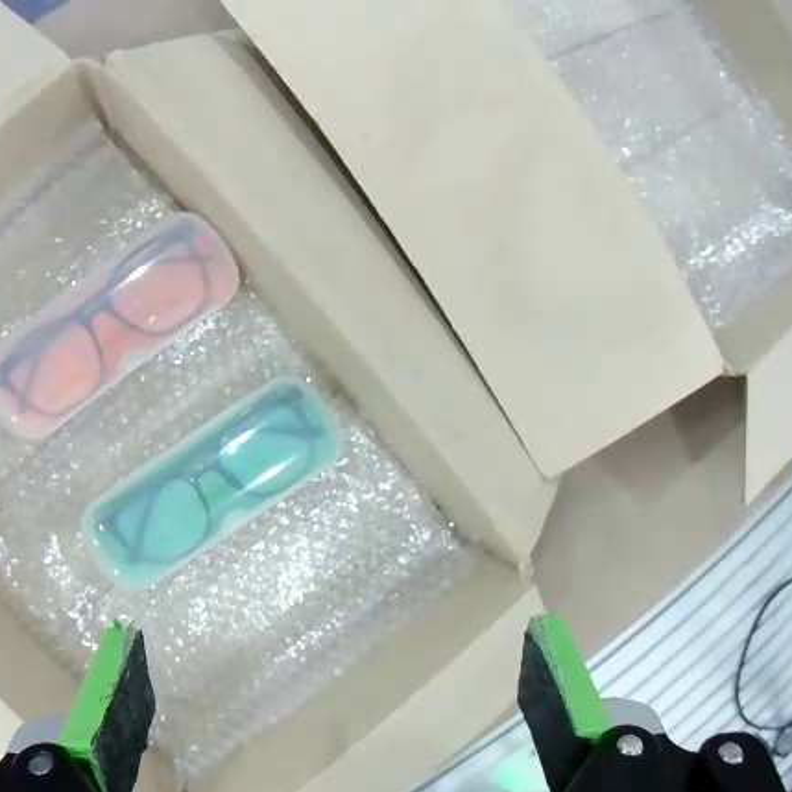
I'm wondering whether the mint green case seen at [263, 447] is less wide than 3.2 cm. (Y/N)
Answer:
N.
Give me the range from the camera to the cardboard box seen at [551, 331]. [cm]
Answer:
33.0 cm.
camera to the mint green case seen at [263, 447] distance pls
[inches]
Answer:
15.1 in.
